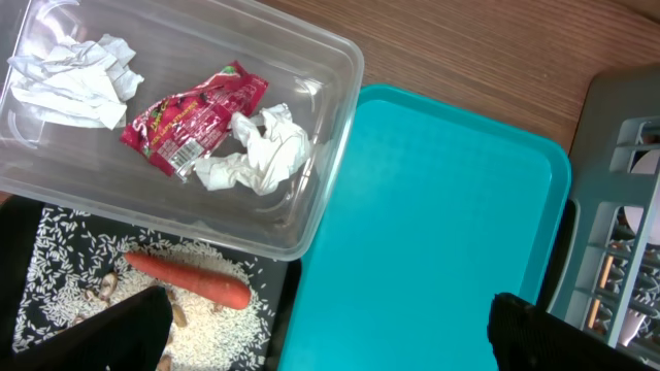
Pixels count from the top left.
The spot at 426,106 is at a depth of 378 millimeters.
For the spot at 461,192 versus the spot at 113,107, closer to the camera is the spot at 113,107.
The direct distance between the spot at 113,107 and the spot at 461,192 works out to 372 millimeters.
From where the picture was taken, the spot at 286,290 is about 372 millimeters away.
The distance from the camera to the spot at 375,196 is 385 millimeters.
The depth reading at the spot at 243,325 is 365 millimeters.
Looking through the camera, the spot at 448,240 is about 404 millimeters away.
